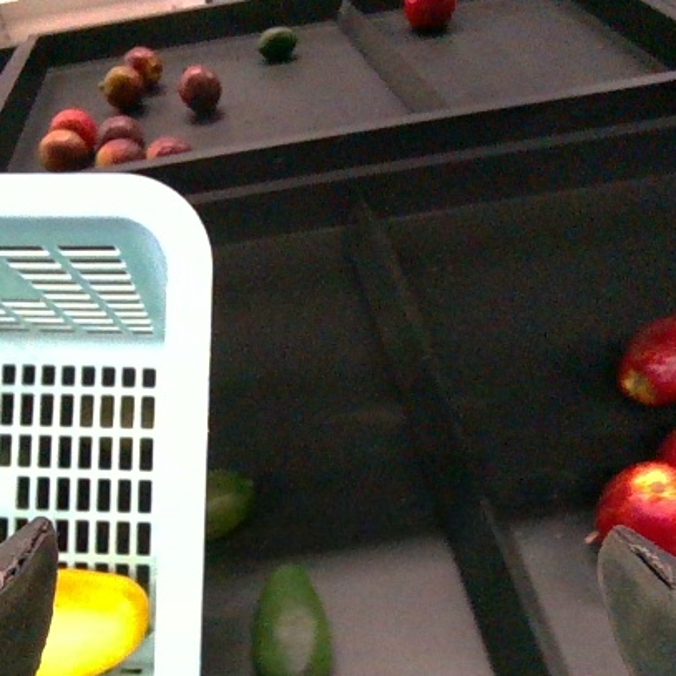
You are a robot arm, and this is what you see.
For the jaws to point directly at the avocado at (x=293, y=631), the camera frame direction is down.
